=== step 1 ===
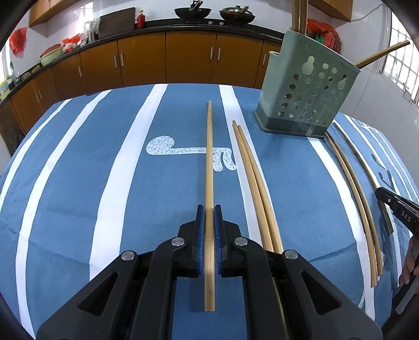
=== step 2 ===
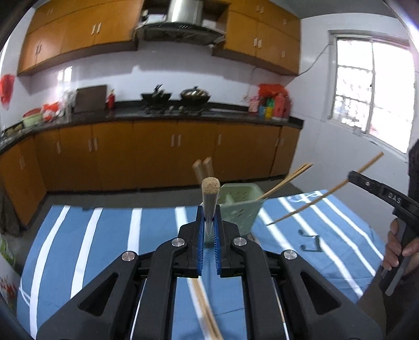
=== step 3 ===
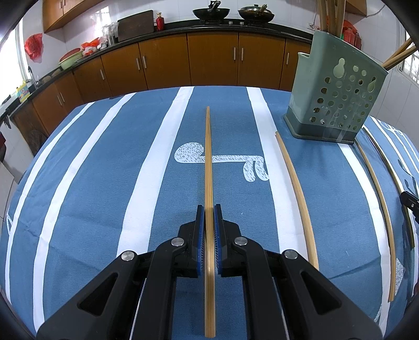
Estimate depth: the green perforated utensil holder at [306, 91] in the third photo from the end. That's 16.0 centimeters.
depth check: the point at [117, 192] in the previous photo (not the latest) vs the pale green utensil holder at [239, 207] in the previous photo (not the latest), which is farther I think the point at [117, 192] in the previous photo (not the latest).
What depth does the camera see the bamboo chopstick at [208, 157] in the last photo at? I'd say 16.5 centimeters.
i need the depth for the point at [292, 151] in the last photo I'd say 17.4 centimeters.
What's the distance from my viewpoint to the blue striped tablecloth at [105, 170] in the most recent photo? The blue striped tablecloth at [105, 170] in the most recent photo sits about 16.3 centimeters away.
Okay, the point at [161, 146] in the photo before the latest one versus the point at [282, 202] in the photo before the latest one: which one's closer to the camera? Going with the point at [282, 202] in the photo before the latest one.
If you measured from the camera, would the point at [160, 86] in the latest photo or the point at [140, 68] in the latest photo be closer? The point at [140, 68] in the latest photo.
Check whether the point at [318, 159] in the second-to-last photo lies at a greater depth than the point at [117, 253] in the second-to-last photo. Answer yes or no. yes
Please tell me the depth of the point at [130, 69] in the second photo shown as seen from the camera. Depth: 138.5 centimeters.
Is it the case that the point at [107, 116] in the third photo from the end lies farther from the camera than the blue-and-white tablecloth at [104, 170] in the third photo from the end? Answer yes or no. yes
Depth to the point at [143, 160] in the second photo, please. 137.0 centimeters or so.
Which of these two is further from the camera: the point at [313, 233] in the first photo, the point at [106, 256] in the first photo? The point at [313, 233] in the first photo, by depth.
